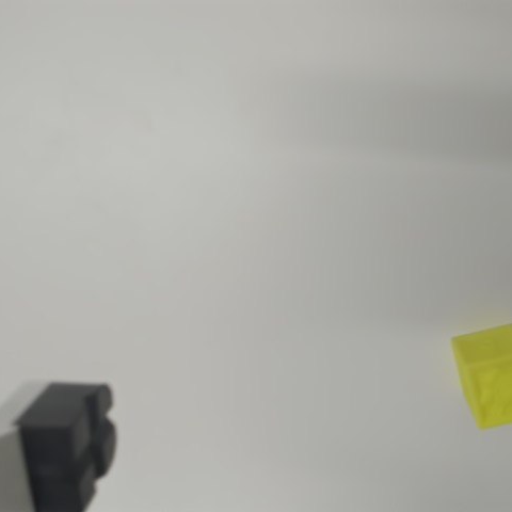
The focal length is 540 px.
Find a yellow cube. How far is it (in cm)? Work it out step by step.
Position in the image: (498, 365)
Edge pixels: (490, 329), (511, 421)
Apparent size = sqrt((511 - 490)^2 + (421 - 329)^2) = 94 px
True size: about 7.4 cm
Distance from the camera = focal length * true size / apparent size = 540 * 7.4 / 94 = 42.5 cm
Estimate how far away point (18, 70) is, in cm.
40.4
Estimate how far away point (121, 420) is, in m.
0.477
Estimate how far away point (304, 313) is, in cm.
45.0
